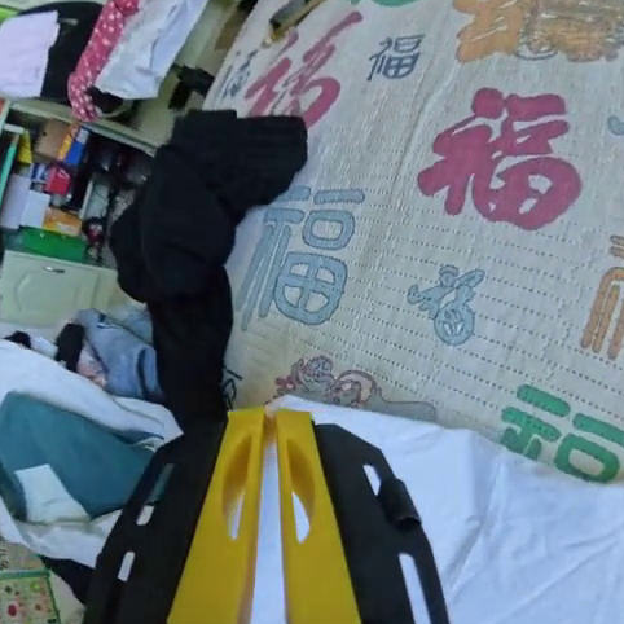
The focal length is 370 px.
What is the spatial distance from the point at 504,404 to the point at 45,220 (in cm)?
208.2

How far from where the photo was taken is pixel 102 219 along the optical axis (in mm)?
1856

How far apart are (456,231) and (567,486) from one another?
178 mm

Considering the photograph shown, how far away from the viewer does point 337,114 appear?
0.36m

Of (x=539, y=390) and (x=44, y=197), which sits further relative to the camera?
(x=44, y=197)

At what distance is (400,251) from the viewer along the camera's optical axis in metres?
0.28

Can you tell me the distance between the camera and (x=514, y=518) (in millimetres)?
173

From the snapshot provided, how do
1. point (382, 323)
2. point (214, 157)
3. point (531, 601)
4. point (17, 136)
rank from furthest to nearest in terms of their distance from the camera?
point (17, 136)
point (214, 157)
point (382, 323)
point (531, 601)

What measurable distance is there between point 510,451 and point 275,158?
315mm

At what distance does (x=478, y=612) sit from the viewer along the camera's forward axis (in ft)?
0.53

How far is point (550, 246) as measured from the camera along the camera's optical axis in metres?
0.21

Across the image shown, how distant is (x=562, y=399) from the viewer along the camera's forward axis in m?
0.19

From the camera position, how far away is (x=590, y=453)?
168mm

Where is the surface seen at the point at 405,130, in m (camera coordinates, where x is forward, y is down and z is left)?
(0.303, -0.159, -0.081)

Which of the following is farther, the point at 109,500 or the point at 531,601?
the point at 109,500

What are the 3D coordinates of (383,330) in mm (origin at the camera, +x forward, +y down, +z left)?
(275, 13, -54)

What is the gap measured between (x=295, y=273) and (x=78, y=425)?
10.47 inches

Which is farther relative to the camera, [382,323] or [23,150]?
[23,150]

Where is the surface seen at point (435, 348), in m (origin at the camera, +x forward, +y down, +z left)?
(0.246, 0.022, -0.085)

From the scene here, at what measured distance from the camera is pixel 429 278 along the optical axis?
0.26 meters

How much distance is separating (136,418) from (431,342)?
0.29m

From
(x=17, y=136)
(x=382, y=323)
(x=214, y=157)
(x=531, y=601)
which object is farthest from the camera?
(x=17, y=136)

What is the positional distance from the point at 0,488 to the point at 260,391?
0.32 m
